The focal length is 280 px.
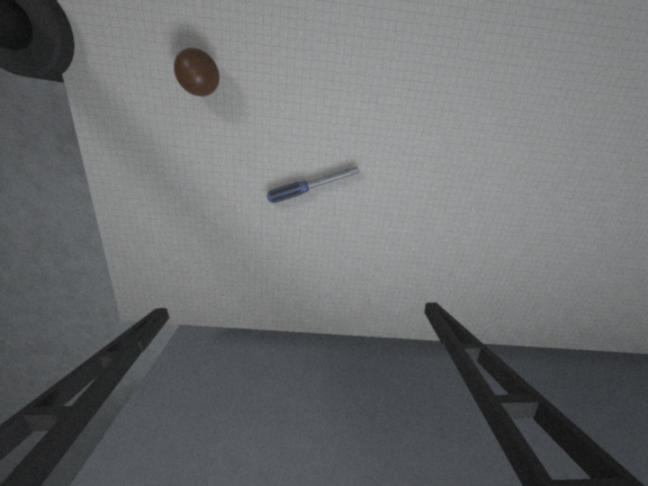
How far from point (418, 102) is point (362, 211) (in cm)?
14.2

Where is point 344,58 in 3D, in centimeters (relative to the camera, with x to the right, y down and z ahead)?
(2.2, -19.9, 30.2)

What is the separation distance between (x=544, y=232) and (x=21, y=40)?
0.630m

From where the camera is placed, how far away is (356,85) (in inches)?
12.29

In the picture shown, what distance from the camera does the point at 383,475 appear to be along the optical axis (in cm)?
42.0

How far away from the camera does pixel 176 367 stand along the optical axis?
0.559m

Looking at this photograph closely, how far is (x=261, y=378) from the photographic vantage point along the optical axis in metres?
0.555

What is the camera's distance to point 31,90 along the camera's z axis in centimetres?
108.3

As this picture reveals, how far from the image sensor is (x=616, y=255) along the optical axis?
40.3 cm

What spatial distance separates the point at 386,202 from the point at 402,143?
75 mm

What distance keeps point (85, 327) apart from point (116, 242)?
1.611 m

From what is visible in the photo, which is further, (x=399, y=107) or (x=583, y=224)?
(x=583, y=224)

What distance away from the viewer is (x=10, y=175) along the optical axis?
120.7 cm

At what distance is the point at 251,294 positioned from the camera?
1.372ft

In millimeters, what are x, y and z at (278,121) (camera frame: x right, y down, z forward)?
(-53, -141, 325)

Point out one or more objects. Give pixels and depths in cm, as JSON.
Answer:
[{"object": "screwdriver", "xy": [305, 185], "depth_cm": 34.0}, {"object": "ball", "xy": [196, 72], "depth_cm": 26.9}]

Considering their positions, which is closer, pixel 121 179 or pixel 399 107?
pixel 399 107

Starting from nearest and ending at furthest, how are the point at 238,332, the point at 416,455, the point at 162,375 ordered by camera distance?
1. the point at 416,455
2. the point at 162,375
3. the point at 238,332
